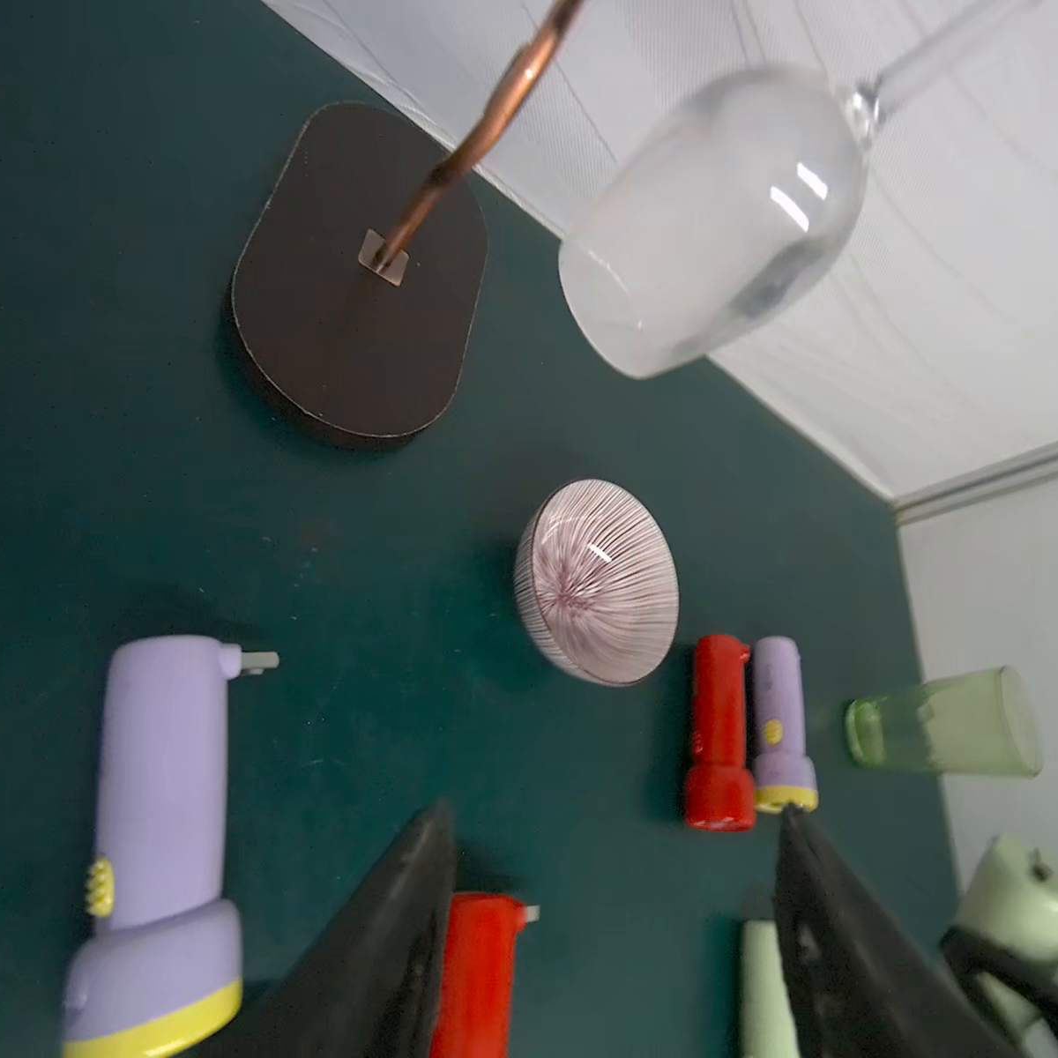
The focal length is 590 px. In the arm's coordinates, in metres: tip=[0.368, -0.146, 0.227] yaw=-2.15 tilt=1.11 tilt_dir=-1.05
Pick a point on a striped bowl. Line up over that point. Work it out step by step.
Striped bowl: at (593, 563)
Where the gripper would land: (253, 833)
Gap right in the picture ~ 0.159 m
Gap up in the picture ~ 0.143 m
Picture right, in the arm's axes = (cos(yaw), sin(yaw)) = (cos(-2.15), sin(-2.15)) = (-0.547, -0.837)
Picture up, in the arm's axes = (-sin(yaw), cos(yaw)) = (0.837, -0.547)
Move = gap right * picture right + gap up * picture up = 0.159 * (-0.547, -0.837) + 0.143 * (0.837, -0.547) = (0.033, -0.211) m
Target = tip + move = (0.368, -0.146) + (0.033, -0.211) = (0.401, -0.357) m
Length of the move = sqrt(0.033**2 + (-0.211)**2) = 0.214 m
Lined up before moving (within 0.02 m)? 0.214 >= 0.02, so no
